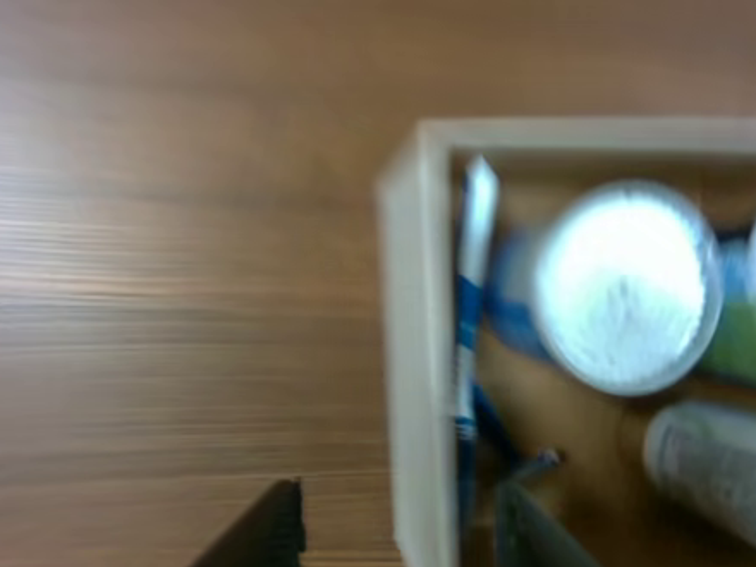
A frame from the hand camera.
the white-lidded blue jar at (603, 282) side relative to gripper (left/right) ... right
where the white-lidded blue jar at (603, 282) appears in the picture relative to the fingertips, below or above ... above
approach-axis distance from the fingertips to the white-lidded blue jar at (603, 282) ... 13.2 cm
